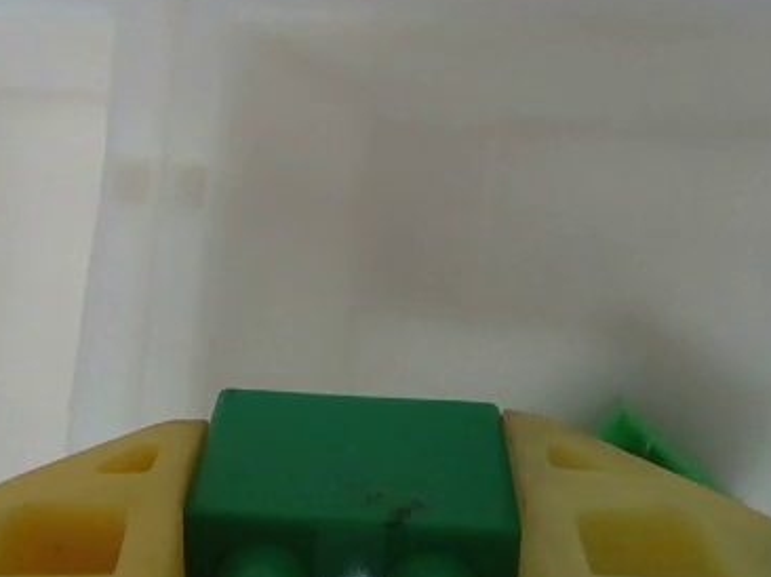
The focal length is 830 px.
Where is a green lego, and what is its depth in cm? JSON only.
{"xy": [352, 506], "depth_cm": 6.9}
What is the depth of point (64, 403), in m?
0.21
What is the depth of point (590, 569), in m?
0.06
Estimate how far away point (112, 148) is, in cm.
12.5
